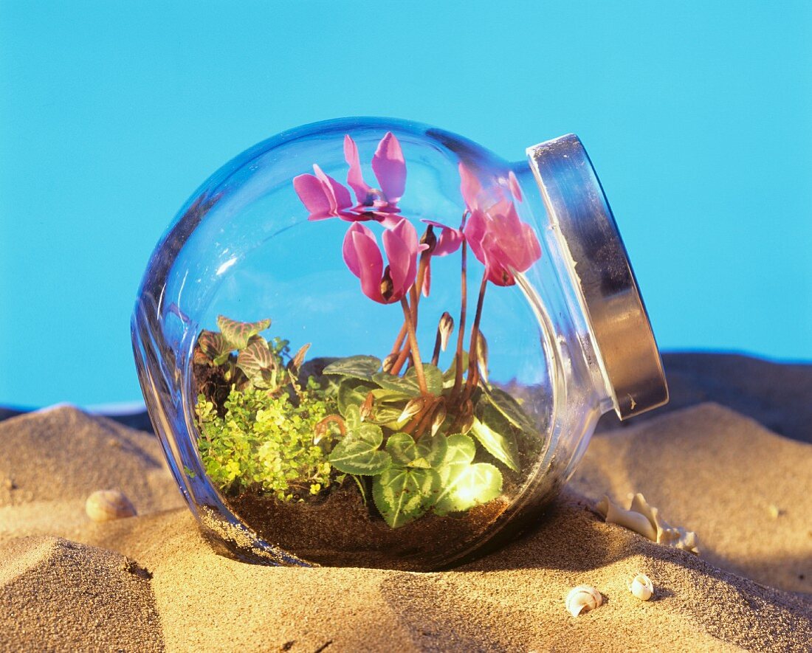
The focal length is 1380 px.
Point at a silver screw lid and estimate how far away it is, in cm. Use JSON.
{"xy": [600, 275], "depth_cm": 45.7}
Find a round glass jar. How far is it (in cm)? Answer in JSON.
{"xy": [387, 341], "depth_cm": 47.9}
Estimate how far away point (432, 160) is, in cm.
49.6
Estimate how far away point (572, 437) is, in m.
0.505
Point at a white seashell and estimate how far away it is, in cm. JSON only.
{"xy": [648, 523], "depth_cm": 55.6}
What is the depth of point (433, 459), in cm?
47.9
